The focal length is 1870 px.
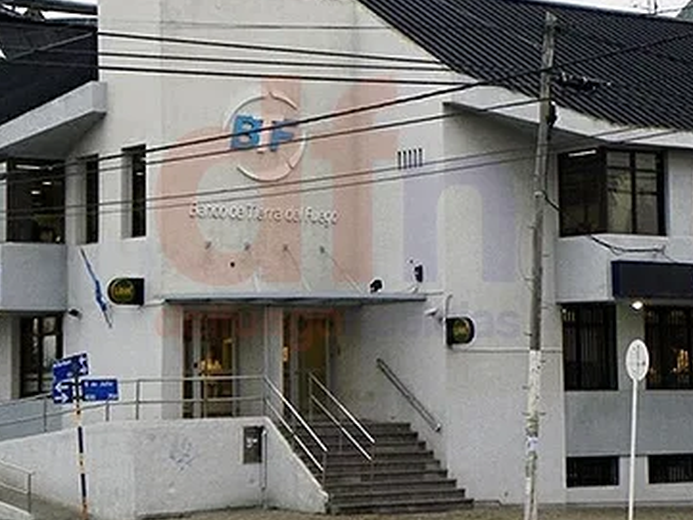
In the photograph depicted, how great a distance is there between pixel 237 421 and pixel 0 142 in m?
8.50

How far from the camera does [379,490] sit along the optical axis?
1383 inches

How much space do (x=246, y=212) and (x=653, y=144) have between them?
8339 mm

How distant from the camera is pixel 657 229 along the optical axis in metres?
38.4

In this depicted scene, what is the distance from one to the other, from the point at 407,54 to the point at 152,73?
5263 millimetres

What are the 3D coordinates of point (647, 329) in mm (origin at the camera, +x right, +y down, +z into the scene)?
(6467, 1482, 40112)

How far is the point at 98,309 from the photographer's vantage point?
38734mm

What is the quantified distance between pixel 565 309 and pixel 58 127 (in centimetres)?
1117

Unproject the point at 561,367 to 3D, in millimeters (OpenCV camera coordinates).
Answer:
(4390, 2194, 38182)

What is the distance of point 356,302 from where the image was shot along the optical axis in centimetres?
3747

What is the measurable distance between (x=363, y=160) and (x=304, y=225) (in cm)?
193

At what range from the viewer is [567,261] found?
37.8 meters

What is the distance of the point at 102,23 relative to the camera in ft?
126

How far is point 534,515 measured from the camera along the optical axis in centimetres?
3204

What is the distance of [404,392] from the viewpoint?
37397 mm

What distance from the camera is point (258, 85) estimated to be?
125 feet

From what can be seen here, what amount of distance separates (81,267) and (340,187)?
5743mm

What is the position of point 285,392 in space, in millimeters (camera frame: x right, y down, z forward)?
(-1281, 2761, 38983)
